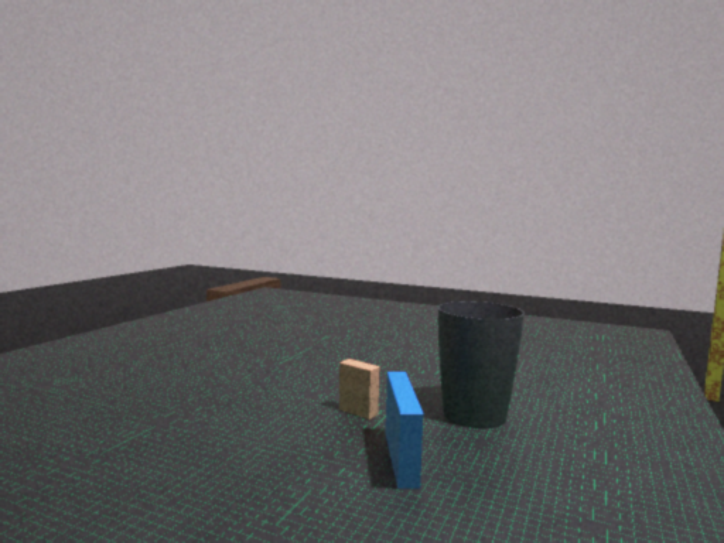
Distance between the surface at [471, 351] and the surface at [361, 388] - 133 mm
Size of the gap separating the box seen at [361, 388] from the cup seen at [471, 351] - 70 mm
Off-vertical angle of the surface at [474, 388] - 6 deg
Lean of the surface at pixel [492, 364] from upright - 5 deg
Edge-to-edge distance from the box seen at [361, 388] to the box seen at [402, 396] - 39 mm
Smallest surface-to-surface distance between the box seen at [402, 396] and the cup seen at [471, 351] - 58 mm
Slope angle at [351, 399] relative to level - 90 deg
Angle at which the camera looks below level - 8 deg
